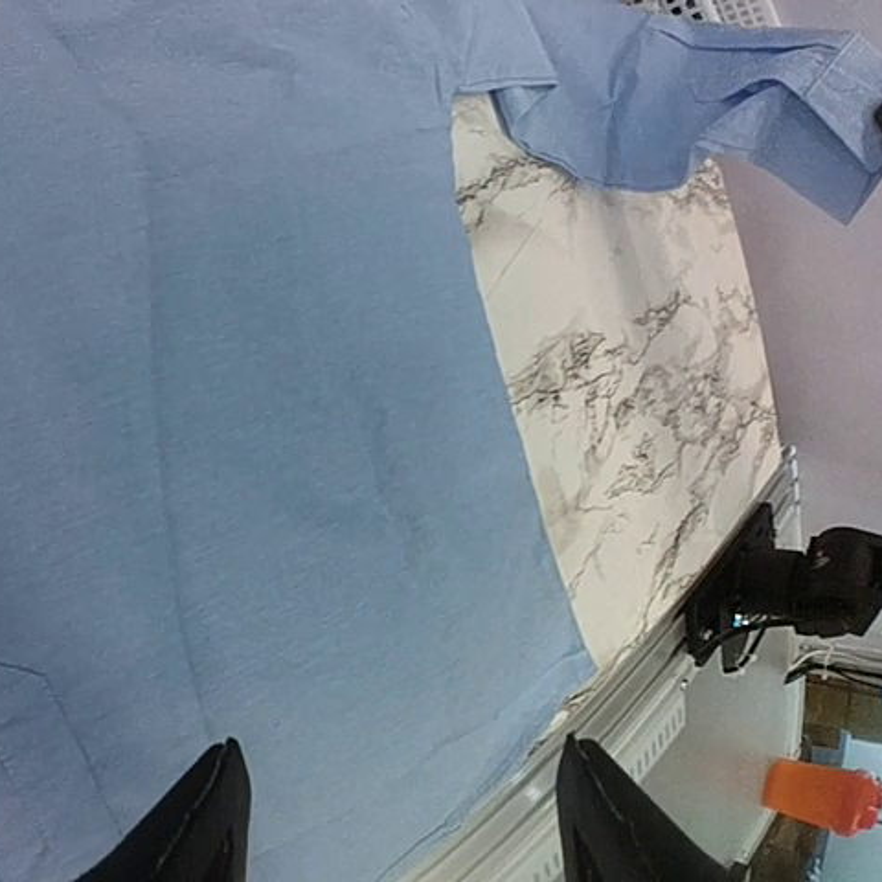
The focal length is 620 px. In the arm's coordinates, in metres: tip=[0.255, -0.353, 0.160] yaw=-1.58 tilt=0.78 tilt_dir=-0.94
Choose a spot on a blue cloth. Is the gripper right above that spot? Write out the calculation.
Blue cloth: at (162, 476)
Spot straight below the gripper: (156, 607)
Gap right in the picture ≈ 0.005 m
Gap up in the picture ≈ 0.047 m
Picture right, in the arm's axes = (cos(yaw), sin(yaw)) = (cos(-1.58), sin(-1.58)) = (-0.009, -1.000)
Picture up, in the arm's axes = (-sin(yaw), cos(yaw)) = (1.000, -0.009)
Move = gap right × picture right + gap up × picture up = 0.005 × (-0.009, -1.000) + 0.047 × (1.000, -0.009) = (0.047, -0.005) m
New position = tip + move = (0.255, -0.353) + (0.047, -0.005) = (0.302, -0.358) m
Length of the move = √(0.047² + (-0.005)²) = 0.047 m
Lined up (within 0.02 m)? 0.047 ≥ 0.02, so no
